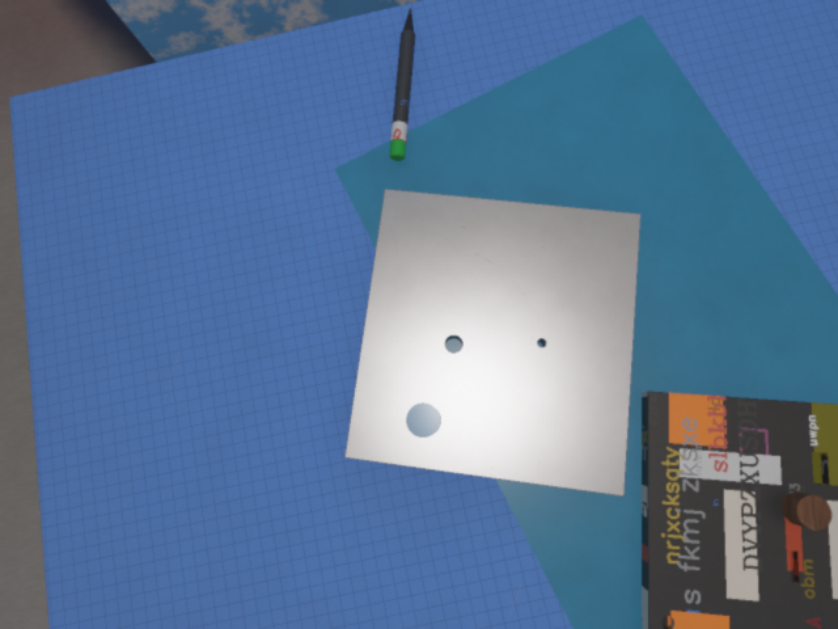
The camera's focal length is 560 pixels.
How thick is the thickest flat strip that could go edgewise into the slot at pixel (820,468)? 0.3 inches.
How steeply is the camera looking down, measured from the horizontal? 79°.
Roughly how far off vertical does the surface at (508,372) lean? 90°.
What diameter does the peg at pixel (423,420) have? 0.8 inches.
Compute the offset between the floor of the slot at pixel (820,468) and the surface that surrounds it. 0.3 inches.
